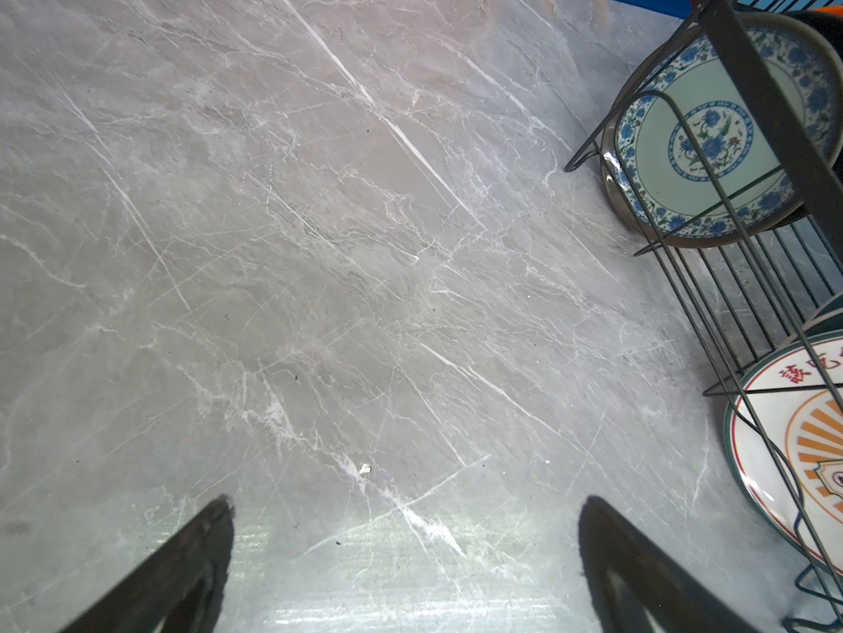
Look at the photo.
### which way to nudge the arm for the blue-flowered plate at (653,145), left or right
For the blue-flowered plate at (653,145), it's right.

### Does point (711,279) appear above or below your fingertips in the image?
Point (711,279) appears above the fingertips in the image.

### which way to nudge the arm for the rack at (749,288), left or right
For the rack at (749,288), it's right.

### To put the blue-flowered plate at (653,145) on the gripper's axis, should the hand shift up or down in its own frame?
Move up.

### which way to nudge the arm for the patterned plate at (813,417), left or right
For the patterned plate at (813,417), it's right.

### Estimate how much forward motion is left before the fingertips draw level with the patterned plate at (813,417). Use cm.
Approximately 13.6 cm.

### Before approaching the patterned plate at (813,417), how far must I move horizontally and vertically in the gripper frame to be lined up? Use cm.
It's 29.6 cm right and 9.1 cm down in the gripper's frame.

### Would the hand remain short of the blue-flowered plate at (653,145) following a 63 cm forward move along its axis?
no

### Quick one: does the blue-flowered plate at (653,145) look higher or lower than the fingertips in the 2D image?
The blue-flowered plate at (653,145) is higher in the 2D image.

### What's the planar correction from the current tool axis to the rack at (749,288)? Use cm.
Aligning the claw with the rack at (749,288) in the gripper frame takes 34.8 cm right and 5.2 cm down.

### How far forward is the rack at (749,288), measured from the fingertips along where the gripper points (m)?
0.267 m along the approach axis.

